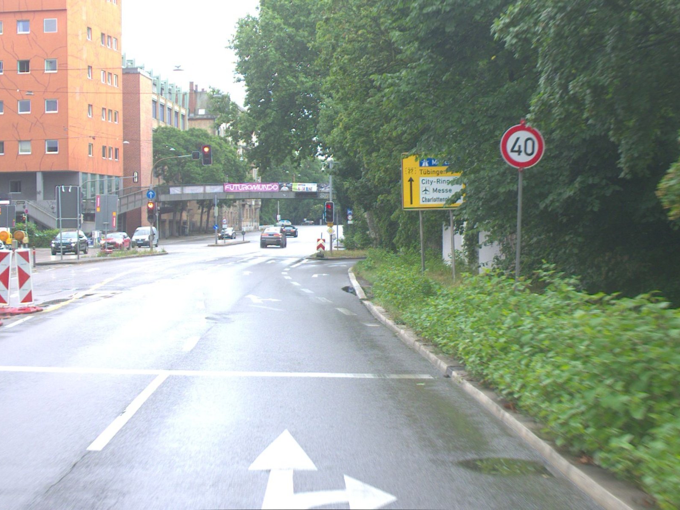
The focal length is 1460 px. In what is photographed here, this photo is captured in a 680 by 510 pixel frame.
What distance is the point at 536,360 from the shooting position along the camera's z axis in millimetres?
11866

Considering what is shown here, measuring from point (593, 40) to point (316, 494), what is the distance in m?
9.51

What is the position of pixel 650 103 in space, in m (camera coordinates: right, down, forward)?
(3.49, -1.70, 16.46)

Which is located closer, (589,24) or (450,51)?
(589,24)

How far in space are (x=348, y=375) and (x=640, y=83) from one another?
4727 mm

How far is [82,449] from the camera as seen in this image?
422 inches

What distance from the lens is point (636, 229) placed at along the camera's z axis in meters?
26.9

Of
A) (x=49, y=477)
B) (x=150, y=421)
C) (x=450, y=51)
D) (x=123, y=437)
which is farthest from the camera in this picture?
(x=450, y=51)

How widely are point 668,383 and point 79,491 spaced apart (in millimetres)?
3650

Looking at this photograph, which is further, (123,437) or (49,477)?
(123,437)

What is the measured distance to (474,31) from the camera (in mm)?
24705

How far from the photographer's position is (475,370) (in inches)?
657

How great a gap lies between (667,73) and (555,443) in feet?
22.0

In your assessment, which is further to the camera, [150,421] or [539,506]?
[150,421]

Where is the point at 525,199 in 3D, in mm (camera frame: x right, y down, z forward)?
(3213, -964, 25308)

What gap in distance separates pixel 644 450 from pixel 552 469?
76.9 inches

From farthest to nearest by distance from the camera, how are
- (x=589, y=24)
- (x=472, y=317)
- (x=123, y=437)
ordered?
(x=472, y=317) > (x=589, y=24) > (x=123, y=437)

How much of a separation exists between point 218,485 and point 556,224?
63.2 feet

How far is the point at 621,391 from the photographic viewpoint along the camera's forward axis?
9223 mm

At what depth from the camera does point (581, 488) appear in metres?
9.32

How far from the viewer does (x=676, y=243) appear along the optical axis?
86.1 feet

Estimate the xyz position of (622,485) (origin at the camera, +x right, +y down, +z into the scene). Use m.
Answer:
(1.72, 1.39, 8.91)

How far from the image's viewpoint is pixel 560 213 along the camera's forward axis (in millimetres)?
25839
